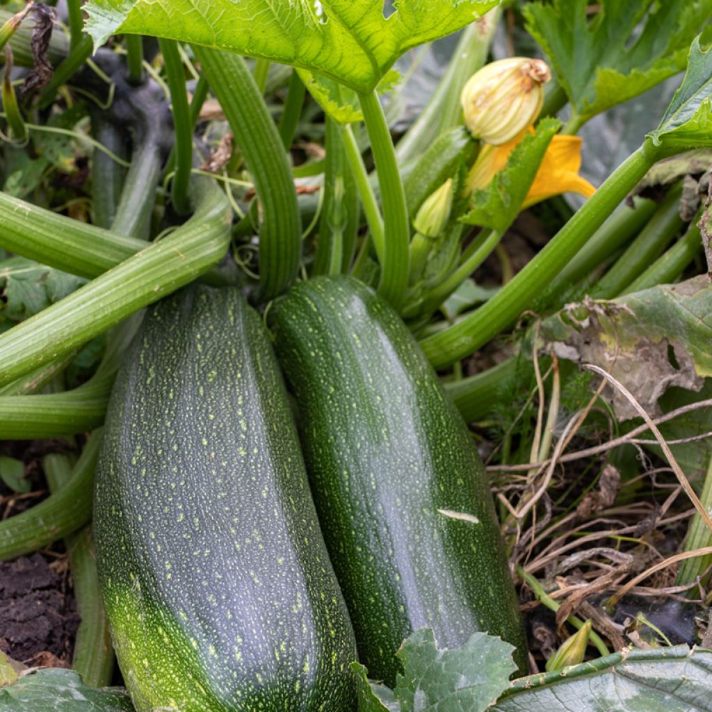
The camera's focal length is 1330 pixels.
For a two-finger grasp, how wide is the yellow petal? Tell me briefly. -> Probably around 6.2 centimeters.
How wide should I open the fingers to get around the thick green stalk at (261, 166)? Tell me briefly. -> About 3.2 centimeters.
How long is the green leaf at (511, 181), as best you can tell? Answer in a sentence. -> That's around 10.0 centimeters.
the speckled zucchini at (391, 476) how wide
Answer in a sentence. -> My estimate is 12.3 centimeters.
